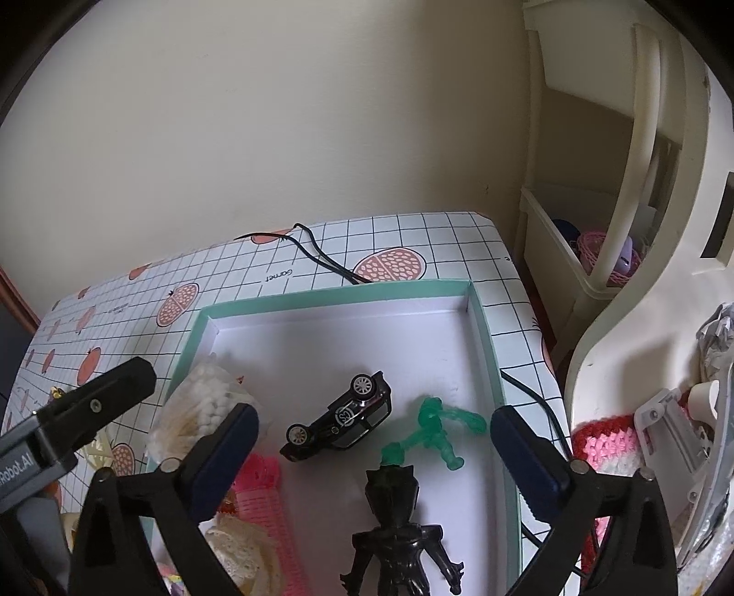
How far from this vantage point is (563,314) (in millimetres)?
265

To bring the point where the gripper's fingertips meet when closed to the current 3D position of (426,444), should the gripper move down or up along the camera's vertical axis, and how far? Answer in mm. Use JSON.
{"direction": "down", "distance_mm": 35}

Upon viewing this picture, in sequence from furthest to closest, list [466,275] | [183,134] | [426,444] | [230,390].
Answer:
1. [183,134]
2. [466,275]
3. [426,444]
4. [230,390]

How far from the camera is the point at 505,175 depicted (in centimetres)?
32.7

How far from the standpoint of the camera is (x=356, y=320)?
219 mm

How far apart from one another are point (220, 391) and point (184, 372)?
103 millimetres

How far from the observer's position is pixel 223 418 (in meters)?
0.116

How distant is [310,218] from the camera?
403 mm

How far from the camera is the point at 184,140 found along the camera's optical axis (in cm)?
28.2

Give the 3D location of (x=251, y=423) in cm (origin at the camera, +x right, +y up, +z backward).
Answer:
(-4.6, -3.8, -9.6)

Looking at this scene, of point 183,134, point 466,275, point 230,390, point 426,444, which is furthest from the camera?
point 183,134

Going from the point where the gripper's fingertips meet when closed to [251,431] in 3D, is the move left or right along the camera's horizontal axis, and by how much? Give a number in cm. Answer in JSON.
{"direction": "left", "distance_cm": 4.7}

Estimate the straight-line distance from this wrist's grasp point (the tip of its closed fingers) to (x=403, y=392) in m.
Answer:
0.053

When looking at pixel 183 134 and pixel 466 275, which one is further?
pixel 183 134

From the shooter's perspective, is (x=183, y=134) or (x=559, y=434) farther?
(x=183, y=134)

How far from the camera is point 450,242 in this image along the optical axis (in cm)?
27.7

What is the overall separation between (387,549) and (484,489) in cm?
6.5

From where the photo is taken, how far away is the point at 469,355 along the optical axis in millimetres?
186

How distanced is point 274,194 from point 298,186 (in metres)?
0.041

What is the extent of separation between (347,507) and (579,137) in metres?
0.475

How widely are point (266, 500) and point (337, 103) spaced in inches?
15.58

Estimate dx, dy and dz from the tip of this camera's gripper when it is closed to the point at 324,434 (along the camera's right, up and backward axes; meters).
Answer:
(-0.026, -0.022, -0.008)

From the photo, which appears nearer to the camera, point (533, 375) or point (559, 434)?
point (559, 434)

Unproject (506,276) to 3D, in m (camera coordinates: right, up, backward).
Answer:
(0.123, 0.043, -0.235)

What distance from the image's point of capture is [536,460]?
0.066 metres

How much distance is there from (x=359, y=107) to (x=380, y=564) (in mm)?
422

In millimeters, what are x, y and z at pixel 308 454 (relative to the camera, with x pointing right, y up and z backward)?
(-34, -70, -136)
